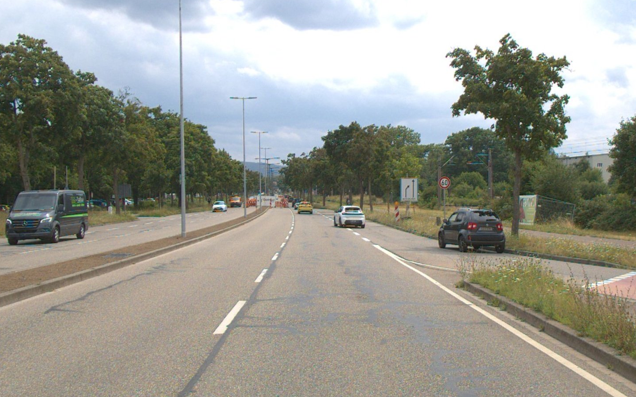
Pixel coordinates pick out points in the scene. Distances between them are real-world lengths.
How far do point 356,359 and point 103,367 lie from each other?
2465 millimetres

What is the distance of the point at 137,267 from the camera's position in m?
17.4

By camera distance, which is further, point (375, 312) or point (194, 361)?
point (375, 312)

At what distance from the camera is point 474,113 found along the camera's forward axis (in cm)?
3218

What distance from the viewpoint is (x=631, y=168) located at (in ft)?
209

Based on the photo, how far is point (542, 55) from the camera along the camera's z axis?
29289 mm

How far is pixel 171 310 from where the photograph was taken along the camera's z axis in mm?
10301

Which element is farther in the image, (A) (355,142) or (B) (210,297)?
(A) (355,142)

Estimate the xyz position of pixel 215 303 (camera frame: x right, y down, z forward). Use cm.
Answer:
(-160, 156, 1114)

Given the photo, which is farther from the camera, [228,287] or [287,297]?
[228,287]

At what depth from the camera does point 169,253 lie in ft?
72.0

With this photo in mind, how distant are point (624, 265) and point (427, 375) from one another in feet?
52.9

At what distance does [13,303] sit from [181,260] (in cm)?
863

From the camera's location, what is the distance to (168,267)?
17521mm

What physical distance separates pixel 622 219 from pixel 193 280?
52941mm

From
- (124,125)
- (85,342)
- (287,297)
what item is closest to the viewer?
(85,342)

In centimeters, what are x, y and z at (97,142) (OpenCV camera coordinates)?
(-1789, -435, 5853)

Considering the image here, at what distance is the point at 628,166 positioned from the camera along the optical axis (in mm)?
57234

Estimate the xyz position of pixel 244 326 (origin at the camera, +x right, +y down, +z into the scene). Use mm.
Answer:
(-937, 1548, 9084)

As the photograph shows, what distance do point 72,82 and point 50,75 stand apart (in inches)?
54.5

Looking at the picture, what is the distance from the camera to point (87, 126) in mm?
59280

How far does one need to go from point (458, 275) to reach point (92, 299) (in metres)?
8.20

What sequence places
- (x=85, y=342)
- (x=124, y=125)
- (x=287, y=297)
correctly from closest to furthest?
(x=85, y=342)
(x=287, y=297)
(x=124, y=125)
